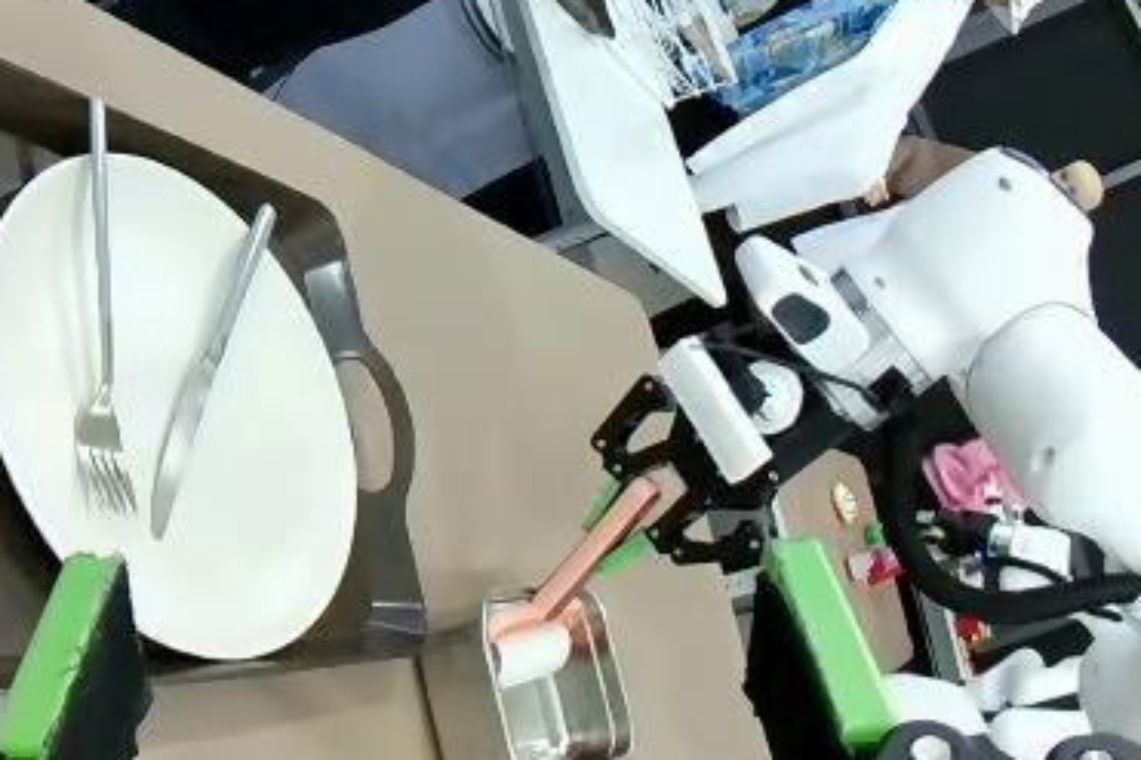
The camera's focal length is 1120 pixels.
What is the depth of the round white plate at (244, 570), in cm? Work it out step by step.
Real size ≈ 25.1 cm
Opposite edges: (47, 171), (283, 644)
Apparent size = √((283 − 47)² + (644 − 171)²) = 529 px
Depth = focal length × real size / apparent size = 1120 × 25.1 / 529 = 53.1 cm
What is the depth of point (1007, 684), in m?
2.395
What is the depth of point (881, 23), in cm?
203.8
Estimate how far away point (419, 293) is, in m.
0.830
